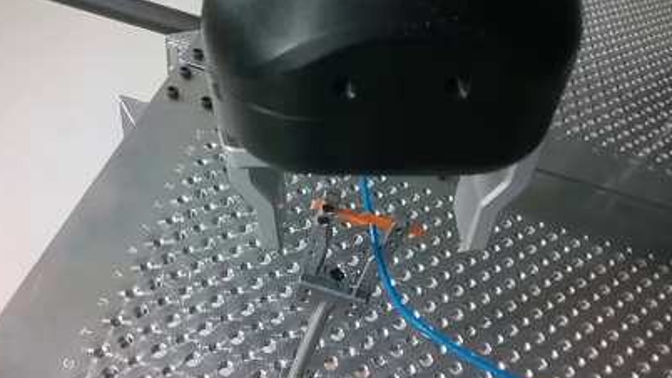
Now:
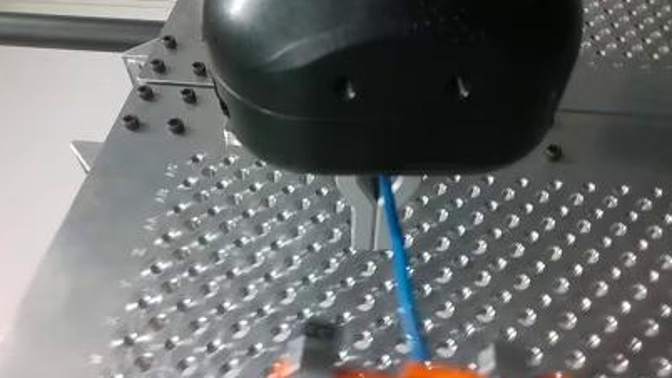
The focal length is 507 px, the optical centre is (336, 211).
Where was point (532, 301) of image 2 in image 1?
[436, 276]
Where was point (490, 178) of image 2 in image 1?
[428, 191]
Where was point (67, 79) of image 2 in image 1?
[116, 45]
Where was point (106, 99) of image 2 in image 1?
[146, 69]
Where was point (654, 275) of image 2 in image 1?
[522, 277]
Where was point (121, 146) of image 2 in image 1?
[162, 108]
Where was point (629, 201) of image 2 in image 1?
[519, 227]
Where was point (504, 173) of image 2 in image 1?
[438, 189]
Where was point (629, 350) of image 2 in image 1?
[492, 318]
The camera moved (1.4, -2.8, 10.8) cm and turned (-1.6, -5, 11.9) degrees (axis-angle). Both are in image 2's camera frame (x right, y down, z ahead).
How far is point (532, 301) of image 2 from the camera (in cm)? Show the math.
Match in image 1: (436, 276)
Lens distortion: small
With the camera's turn undone = (436, 276) rotated by (1.6, 5, -11.9) degrees = (492, 236)
Parallax in y = 236 - 301 = -65 px
Pixels from centre = 236 - 211 = 25 px
Depth = (focal length × move down - pixels from centre × move ahead) / parallax = (507 × (-2.8) - 25 × 10.8) / (-65) = (-1419.6 - 270) / (-65) = -1689.6 / (-65) = 26.0 cm
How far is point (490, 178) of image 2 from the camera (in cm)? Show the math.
Match in image 1: (428, 191)
Lens distortion: small
With the camera's turn undone = (428, 191) rotated by (1.6, 5, -11.9) degrees = (467, 153)
Parallax in y = 153 - 178 = -25 px
Pixels from centre = 153 - 211 = -58 px
Depth = (focal length × move down - pixels from centre × move ahead) / parallax = (507 × (-2.8) - (-58) × 10.8) / (-25) = (-1419.6 - (-626.4)) / (-25) = -793.2 / (-25) = 31.7 cm
